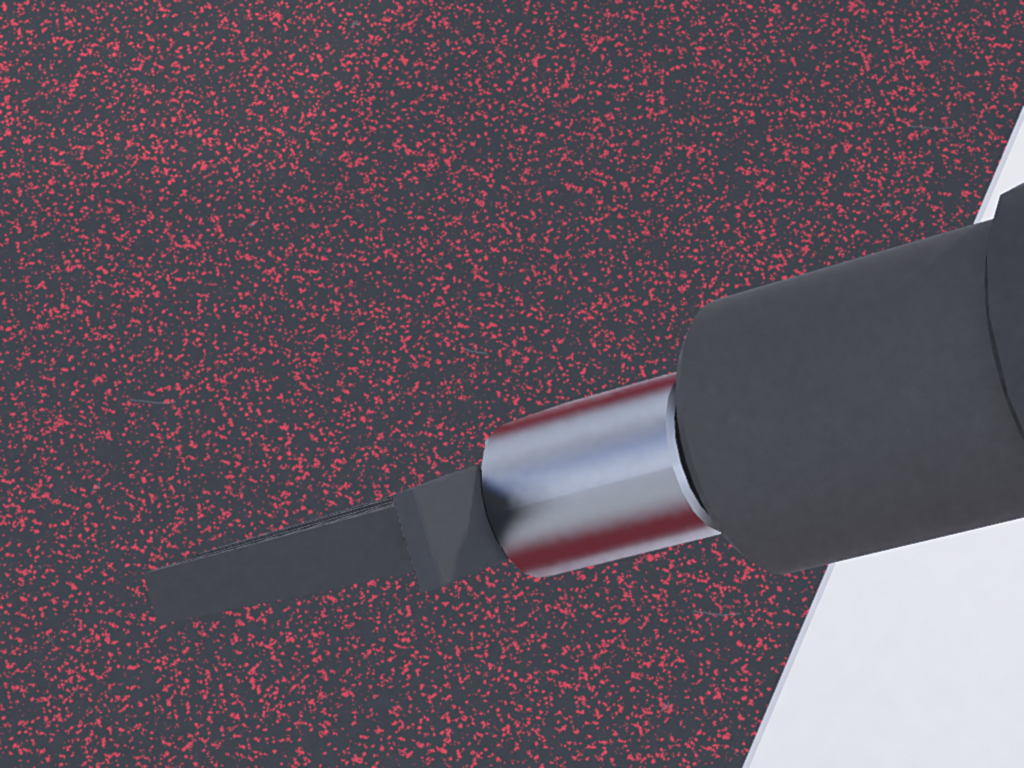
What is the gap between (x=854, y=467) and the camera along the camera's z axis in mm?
595

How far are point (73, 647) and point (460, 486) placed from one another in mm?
965

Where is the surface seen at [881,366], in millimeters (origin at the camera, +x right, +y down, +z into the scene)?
(70, -3, 589)

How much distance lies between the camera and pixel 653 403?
2.030ft

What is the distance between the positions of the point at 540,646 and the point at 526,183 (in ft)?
0.91

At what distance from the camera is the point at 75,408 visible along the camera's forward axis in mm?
1634

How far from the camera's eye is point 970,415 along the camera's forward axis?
1.905ft

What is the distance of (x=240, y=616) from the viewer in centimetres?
157.2

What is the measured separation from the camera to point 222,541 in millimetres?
1593

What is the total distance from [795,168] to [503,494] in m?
1.08

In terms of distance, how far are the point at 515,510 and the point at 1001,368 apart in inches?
4.31

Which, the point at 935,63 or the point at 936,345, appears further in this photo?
the point at 935,63

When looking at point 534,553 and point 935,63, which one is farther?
point 935,63

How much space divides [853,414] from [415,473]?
1024mm

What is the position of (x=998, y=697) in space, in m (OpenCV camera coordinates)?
(0.139, 0.089, 0.884)

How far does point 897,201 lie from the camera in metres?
1.68

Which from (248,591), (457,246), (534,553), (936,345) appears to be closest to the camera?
(936,345)

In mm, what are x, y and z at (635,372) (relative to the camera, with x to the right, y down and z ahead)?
(65, -6, 1635)

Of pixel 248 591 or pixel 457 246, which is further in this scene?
pixel 457 246

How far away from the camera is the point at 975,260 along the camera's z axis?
58.6 cm

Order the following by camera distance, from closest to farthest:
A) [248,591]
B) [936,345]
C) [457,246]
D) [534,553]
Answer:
1. [936,345]
2. [534,553]
3. [248,591]
4. [457,246]

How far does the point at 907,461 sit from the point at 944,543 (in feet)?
1.06

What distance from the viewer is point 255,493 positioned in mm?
1606
